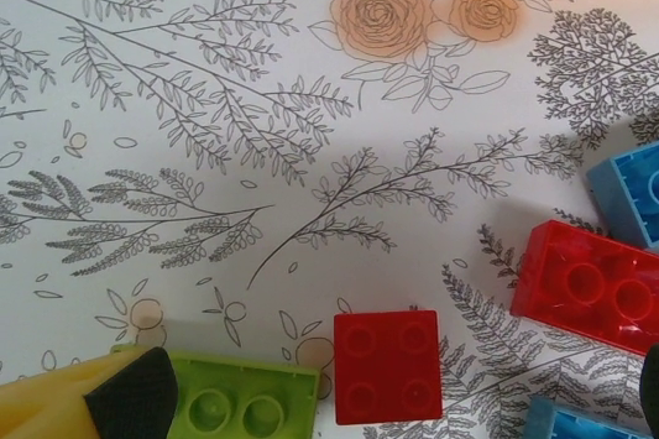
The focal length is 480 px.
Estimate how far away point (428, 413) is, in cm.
13.8
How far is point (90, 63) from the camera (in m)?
0.179
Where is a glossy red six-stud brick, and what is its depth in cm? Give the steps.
Location: (622, 293)
Edges: (613, 345), (643, 250)
Apparent size = sqrt((643 - 613)^2 + (345 - 250)^2) = 100 px
True size: about 3.1 cm
Distance = focal length * true size / apparent size = 480 * 3.1 / 100 = 14.9 cm
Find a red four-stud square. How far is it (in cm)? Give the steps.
Location: (387, 365)
Edges: (384, 312), (390, 422)
Apparent size = sqrt((390 - 384)^2 + (422 - 312)^2) = 110 px
True size: about 3.1 cm
Distance = focal length * true size / apparent size = 480 * 3.1 / 110 = 13.5 cm
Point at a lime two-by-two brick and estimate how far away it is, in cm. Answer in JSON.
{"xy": [239, 430], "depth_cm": 14.5}
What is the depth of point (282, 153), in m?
0.175
